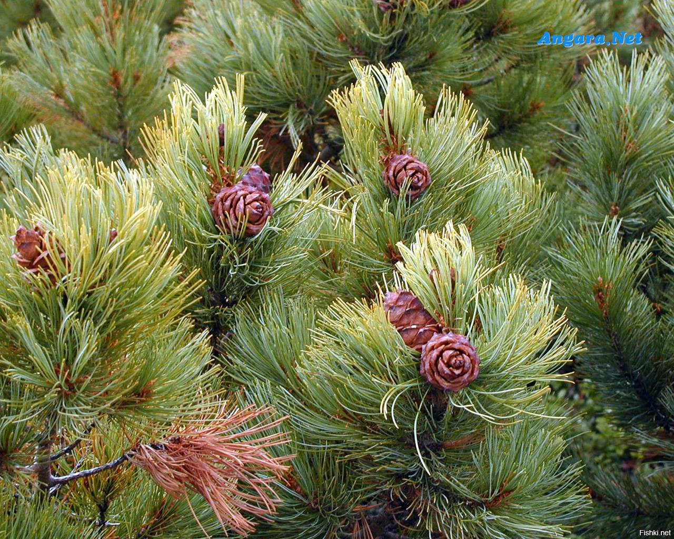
[request] What is the depth value of the pine branch near <89, 471>? No need to be exact.
[reply] 27 inches.
[request] Give me the direct distance from the purple-brown pine cone near <449, 362> to the spot at pixel <102, 366>. No need to be exact.
[reply] 8 inches.
[request] Find the real distance, not the image one, between the pine cone near <409, 318> and the pine branch near <89, 471>. No need to be exact.
[reply] 8 inches.
